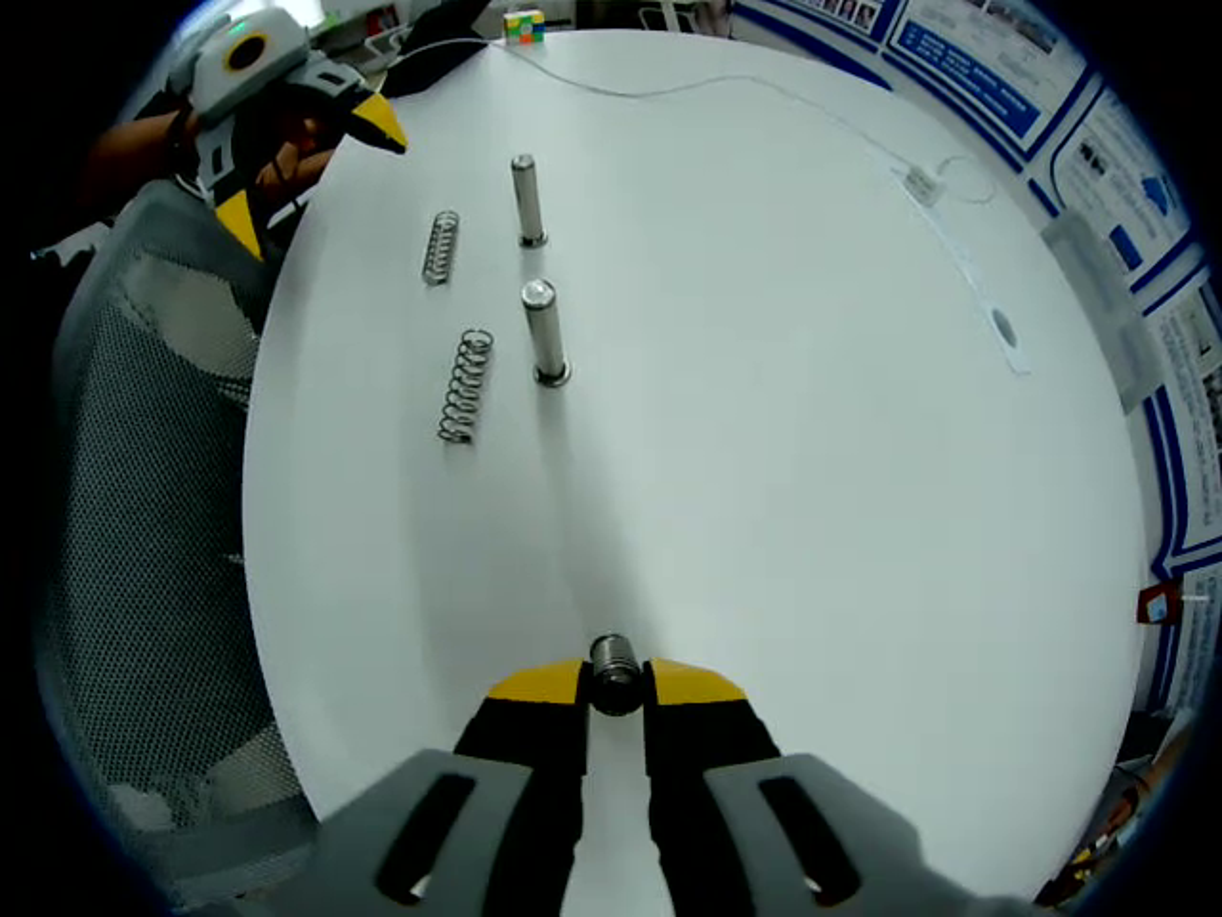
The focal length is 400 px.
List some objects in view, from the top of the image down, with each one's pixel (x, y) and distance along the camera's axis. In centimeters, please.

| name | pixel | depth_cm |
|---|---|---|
| metal spring | [438, 260] | 18.5 |
| metal spring | [470, 365] | 17.6 |

